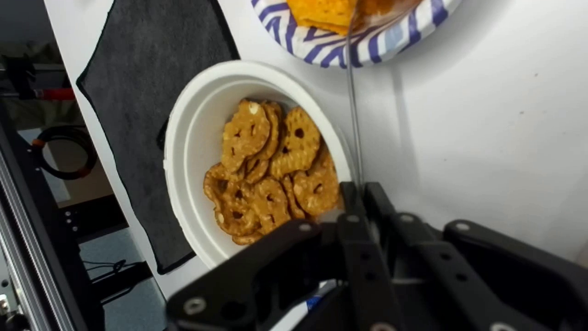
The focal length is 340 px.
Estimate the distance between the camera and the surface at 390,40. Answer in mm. 159 mm
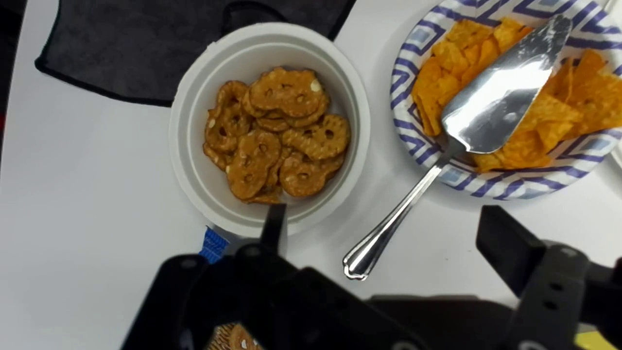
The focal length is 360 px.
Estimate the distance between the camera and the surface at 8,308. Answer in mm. 379 mm
